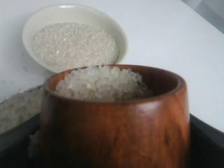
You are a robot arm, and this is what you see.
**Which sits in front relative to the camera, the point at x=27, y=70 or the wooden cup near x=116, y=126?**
wooden cup near x=116, y=126

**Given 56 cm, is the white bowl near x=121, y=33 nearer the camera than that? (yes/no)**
yes

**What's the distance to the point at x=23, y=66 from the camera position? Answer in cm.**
23.8

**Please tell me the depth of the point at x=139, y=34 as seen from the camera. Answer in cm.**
34.9

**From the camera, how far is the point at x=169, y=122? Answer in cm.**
7.0

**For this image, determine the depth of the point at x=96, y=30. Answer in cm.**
26.2

